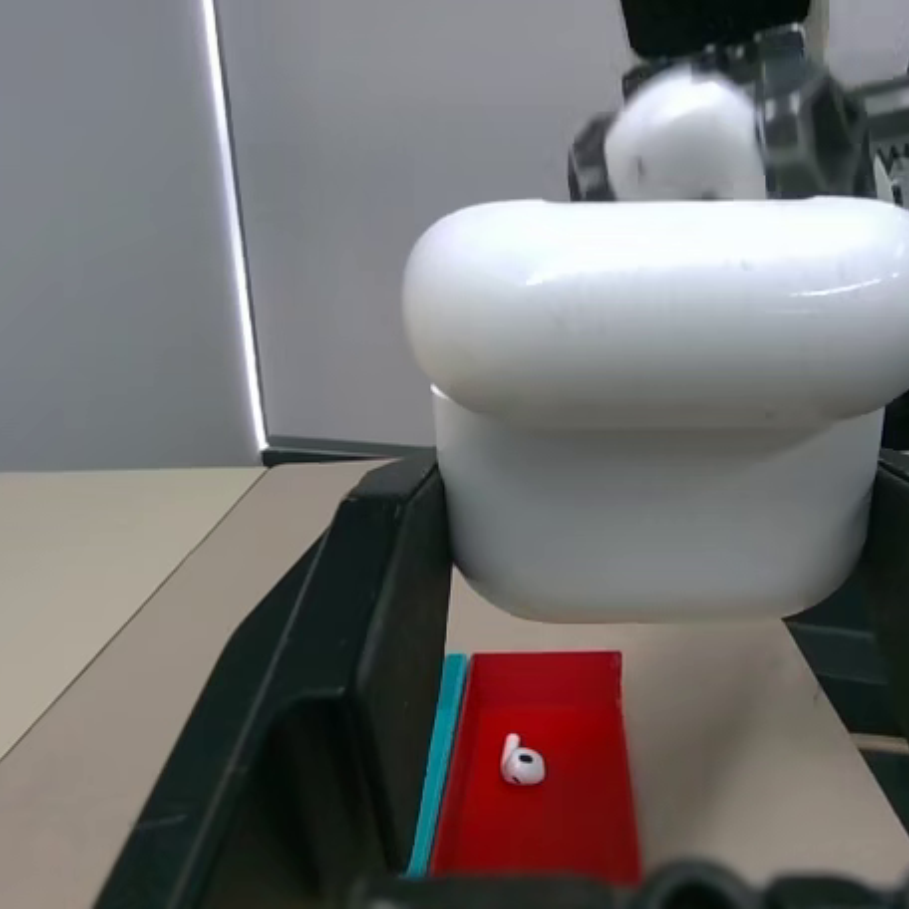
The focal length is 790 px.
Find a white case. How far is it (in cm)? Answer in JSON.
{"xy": [662, 419], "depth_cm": 7.7}
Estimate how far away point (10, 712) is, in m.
0.387
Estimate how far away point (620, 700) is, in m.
0.367
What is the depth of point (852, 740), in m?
0.333
